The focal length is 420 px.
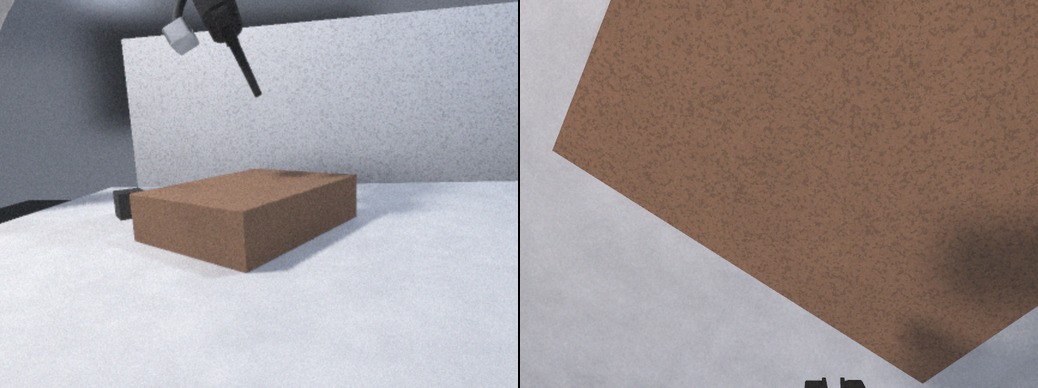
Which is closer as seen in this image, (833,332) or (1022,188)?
(1022,188)

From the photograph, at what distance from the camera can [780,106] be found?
190 mm

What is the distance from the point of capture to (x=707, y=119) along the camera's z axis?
0.199 metres

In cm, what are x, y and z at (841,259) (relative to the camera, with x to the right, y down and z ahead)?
(3.4, 3.5, 22.4)

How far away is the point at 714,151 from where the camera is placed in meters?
0.206

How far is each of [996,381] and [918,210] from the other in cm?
21.9

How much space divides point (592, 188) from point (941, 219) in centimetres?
24.2

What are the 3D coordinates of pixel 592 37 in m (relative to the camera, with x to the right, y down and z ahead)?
(-0.114, -0.096, 0.256)

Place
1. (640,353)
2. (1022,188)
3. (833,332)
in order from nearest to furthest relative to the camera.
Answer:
(1022,188), (833,332), (640,353)

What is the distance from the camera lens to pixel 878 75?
17.7 centimetres

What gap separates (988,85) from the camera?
0.171 meters

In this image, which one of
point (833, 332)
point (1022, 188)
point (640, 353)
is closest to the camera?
point (1022, 188)

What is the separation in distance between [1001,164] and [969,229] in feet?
0.116

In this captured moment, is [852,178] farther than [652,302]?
No

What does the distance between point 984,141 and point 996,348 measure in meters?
0.209

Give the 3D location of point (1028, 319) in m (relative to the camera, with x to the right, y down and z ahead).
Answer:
(0.179, 0.090, 0.300)

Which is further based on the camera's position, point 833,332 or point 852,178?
point 833,332

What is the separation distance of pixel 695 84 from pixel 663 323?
0.247 m

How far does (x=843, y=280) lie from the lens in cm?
23.0

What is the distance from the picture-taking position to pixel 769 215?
218 mm

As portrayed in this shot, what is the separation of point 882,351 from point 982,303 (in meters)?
0.065

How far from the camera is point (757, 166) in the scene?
206mm

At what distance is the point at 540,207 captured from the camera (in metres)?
0.327
